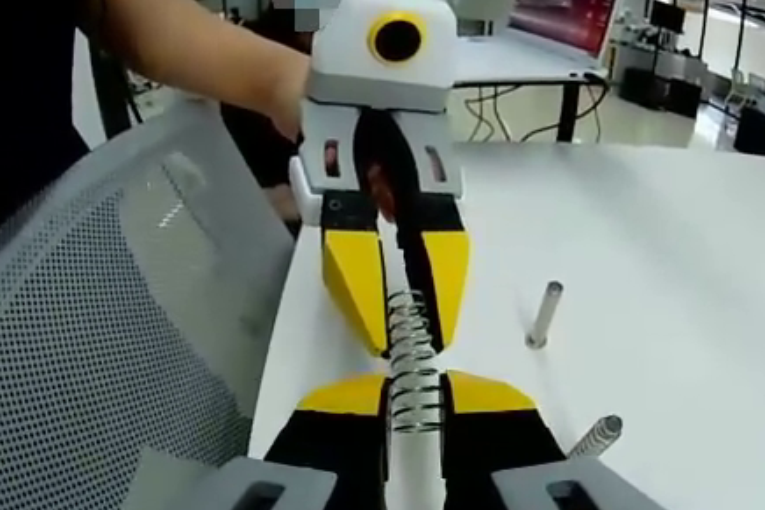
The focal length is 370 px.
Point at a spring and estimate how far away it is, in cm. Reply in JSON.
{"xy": [416, 379], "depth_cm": 11.6}
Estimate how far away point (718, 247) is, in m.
0.341
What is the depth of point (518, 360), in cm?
24.5
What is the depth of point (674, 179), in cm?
50.1
